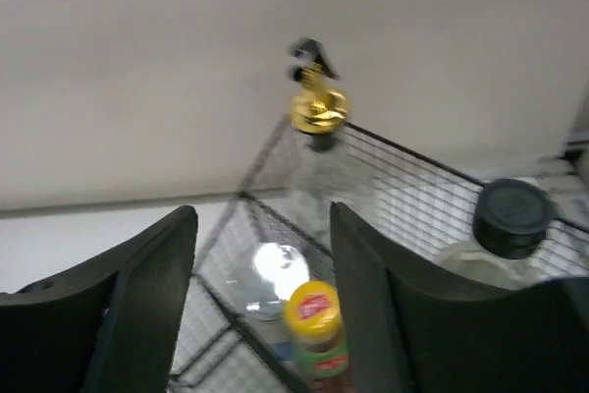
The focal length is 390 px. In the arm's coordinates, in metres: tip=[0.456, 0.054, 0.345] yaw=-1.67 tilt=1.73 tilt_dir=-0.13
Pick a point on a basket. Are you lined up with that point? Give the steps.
Basket: at (426, 198)
Going straight down, the gripper lands at: (303, 332)
Error right in the image ~ 0.154 m
Error up in the image ~ 0.269 m
Image right, in the arm's axes = (cos(yaw), sin(yaw)) = (cos(-1.67), sin(-1.67)) = (-0.099, -0.995)
Image up, in the arm's axes = (-sin(yaw), cos(yaw)) = (0.995, -0.099)
Move = error right * image right + error up * image up = 0.154 * (-0.099, -0.995) + 0.269 * (0.995, -0.099) = (0.252, -0.180) m
New position = tip + move = (0.456, 0.054) + (0.252, -0.180) = (0.708, -0.126) m
Length of the move = sqrt(0.252**2 + (-0.180)**2) = 0.310 m
Lined up (within 0.02 m)? 0.310 >= 0.02, so no
